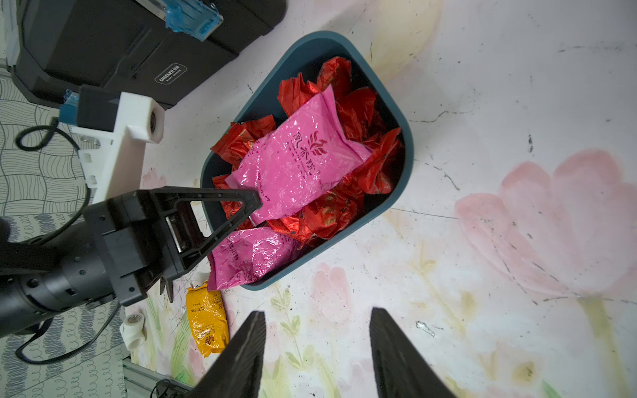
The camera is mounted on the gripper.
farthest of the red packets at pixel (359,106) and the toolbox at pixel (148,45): toolbox
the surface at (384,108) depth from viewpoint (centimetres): 18.5
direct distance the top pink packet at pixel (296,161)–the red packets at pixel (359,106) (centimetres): 7.6
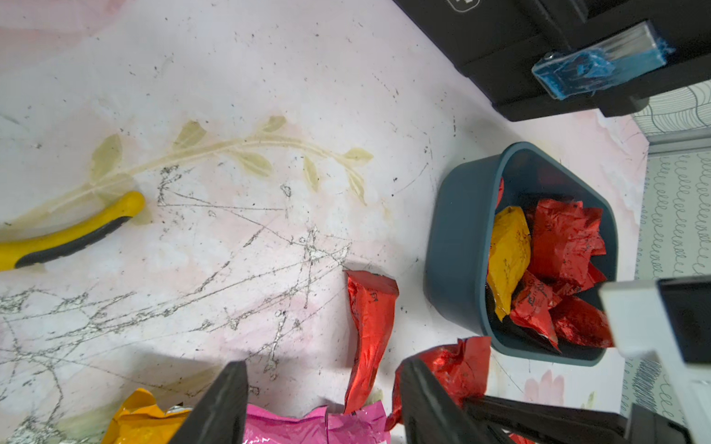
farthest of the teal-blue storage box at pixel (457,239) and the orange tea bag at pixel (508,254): orange tea bag
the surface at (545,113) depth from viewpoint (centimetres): 33.9
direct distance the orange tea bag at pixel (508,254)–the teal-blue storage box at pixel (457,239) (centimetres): 8.3
